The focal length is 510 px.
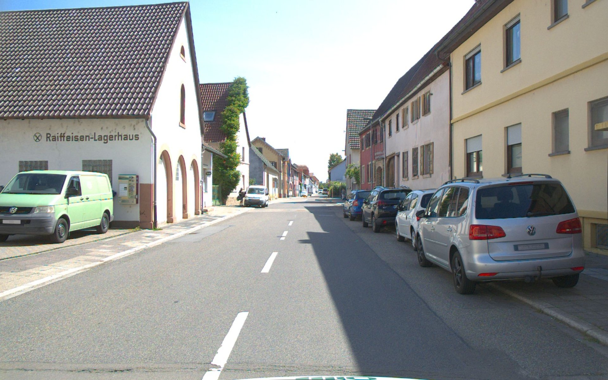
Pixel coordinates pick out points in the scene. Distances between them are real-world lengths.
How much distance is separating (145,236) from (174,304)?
10.4 metres

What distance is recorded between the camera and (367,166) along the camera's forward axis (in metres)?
43.7

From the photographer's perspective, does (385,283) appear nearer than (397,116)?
Yes

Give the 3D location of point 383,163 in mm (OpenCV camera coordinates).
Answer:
(5134, -1519, 35177)

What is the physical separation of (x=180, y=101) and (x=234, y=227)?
705 cm

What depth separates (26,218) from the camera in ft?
43.6

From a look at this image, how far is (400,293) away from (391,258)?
394 centimetres

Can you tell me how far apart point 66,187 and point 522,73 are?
1320 cm

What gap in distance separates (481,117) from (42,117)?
51.3 ft

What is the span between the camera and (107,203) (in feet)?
56.1

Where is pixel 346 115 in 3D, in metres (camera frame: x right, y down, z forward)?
(4.74, -8.47, 63.76)

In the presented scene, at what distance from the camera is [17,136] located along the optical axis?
19.8m

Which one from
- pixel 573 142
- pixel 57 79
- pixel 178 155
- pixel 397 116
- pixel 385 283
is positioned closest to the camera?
pixel 385 283

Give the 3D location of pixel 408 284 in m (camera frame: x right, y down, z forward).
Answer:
(1.61, 1.51, 8.29)

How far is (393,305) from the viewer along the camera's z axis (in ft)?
22.7

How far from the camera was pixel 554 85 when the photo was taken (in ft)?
41.5

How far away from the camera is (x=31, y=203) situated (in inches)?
531

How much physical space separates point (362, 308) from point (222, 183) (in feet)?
125

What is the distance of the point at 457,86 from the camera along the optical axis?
19708mm

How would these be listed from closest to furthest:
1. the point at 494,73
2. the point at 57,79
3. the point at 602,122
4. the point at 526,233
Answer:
1. the point at 526,233
2. the point at 602,122
3. the point at 494,73
4. the point at 57,79

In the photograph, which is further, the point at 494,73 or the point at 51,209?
the point at 494,73

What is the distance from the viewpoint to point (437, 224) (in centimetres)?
894

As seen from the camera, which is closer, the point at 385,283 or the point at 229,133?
the point at 385,283
